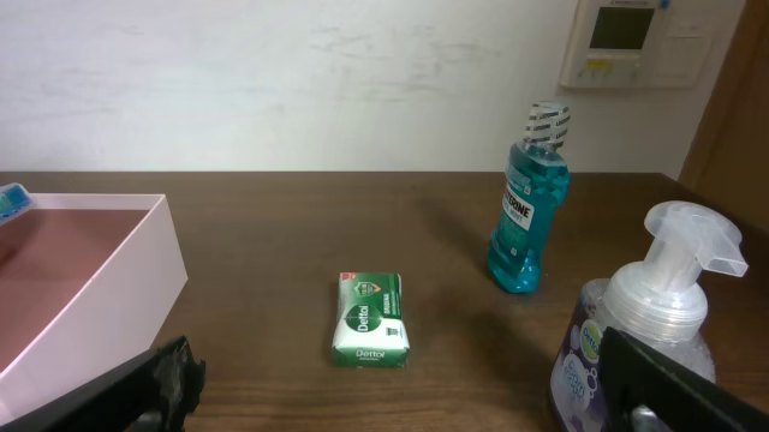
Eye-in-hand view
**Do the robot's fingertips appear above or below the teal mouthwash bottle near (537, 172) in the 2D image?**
below

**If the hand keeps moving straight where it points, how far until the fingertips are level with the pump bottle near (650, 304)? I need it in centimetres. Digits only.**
8.5

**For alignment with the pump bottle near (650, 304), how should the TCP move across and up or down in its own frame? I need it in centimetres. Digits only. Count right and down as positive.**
(+13.4, +4.9)

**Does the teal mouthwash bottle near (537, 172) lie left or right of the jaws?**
right

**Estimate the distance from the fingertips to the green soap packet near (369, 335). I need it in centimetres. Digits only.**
20.2

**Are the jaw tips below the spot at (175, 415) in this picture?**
no

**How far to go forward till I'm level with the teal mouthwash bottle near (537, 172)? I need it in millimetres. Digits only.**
242

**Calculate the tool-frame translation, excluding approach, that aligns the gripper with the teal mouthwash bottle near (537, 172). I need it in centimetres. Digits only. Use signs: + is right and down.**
(+13.0, +3.2)

